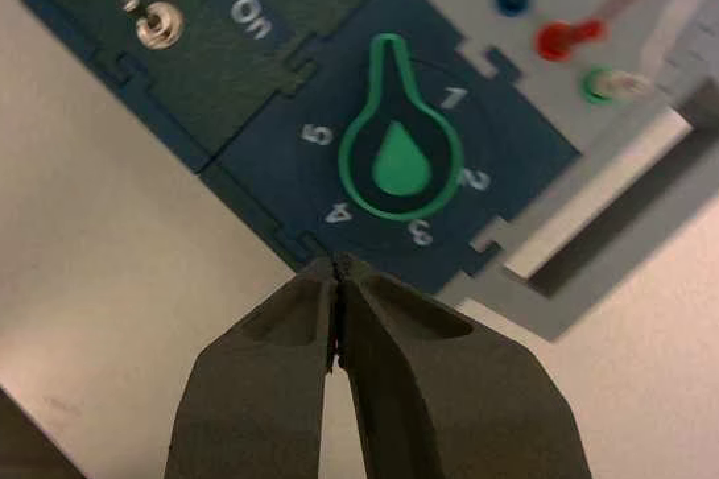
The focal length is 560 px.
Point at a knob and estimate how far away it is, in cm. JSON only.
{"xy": [399, 140], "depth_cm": 19.5}
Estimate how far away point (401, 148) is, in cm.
19.5
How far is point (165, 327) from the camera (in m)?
0.323
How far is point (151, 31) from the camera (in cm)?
21.7
